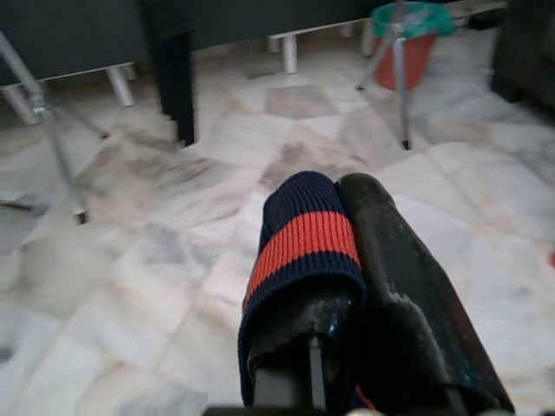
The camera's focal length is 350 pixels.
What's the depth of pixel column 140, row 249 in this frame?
93.5 centimetres
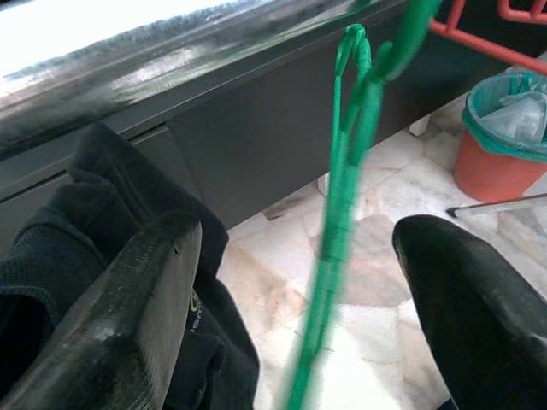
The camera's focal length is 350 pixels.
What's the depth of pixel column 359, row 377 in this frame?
74.3 centimetres
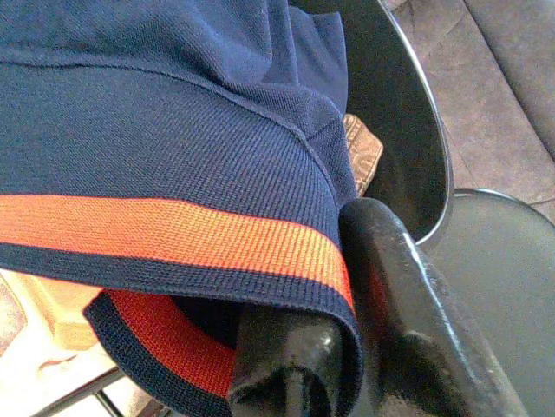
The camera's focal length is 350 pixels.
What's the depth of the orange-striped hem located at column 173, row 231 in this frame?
6.5 centimetres
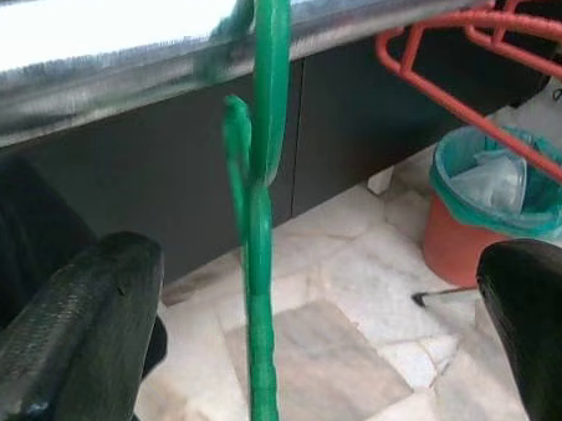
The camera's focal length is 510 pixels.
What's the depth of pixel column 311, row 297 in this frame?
99.0 centimetres
